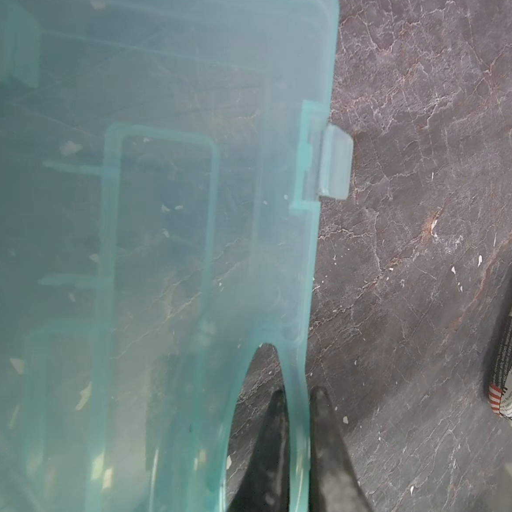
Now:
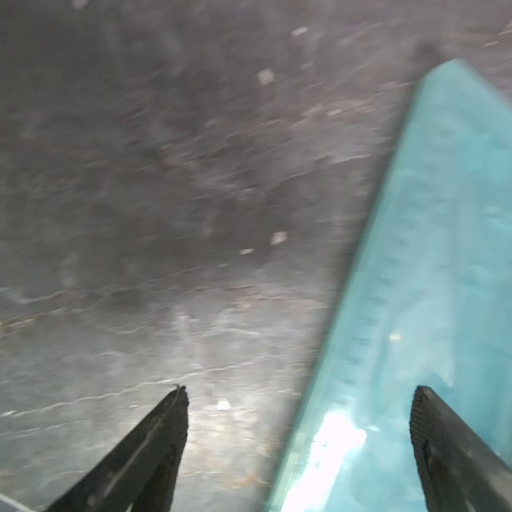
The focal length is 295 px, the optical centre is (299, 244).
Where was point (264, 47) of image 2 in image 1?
out of view
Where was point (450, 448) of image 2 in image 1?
on the gripper
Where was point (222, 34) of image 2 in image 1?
out of view
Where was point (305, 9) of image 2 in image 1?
out of view
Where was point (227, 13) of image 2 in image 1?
out of view
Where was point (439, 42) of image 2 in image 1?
out of view
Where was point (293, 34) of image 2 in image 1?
out of view
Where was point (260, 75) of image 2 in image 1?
out of view
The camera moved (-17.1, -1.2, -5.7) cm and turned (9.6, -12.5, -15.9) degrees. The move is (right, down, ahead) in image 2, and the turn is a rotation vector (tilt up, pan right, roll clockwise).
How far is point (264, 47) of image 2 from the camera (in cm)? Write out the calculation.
In image 1: out of view, so can't triangulate
Depth ≈ 13.0 cm
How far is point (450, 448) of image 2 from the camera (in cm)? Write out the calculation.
In image 1: it moves with the camera, so can't triangulate
Depth ≈ 7.2 cm
